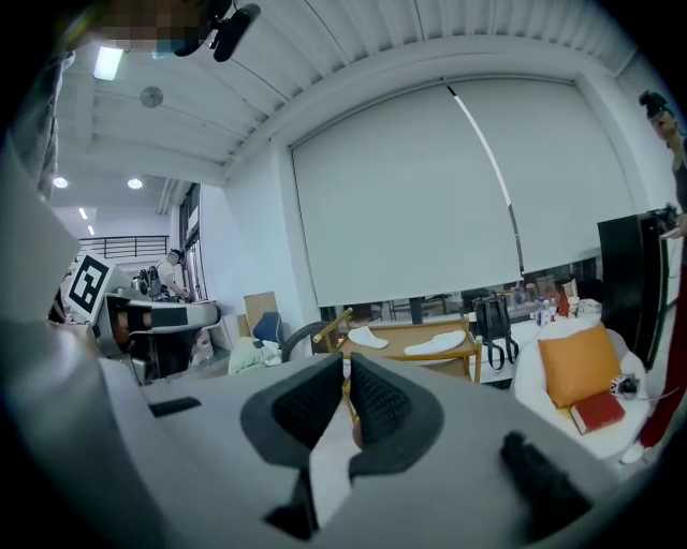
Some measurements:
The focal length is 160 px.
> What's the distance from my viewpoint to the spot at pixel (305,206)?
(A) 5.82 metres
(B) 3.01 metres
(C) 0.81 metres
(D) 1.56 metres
D
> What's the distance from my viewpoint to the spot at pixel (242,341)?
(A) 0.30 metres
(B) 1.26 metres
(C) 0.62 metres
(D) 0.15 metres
B
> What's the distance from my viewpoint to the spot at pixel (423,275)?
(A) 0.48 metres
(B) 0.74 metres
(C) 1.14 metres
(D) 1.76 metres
C
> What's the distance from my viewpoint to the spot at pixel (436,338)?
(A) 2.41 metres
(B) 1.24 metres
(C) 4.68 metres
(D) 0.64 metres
D
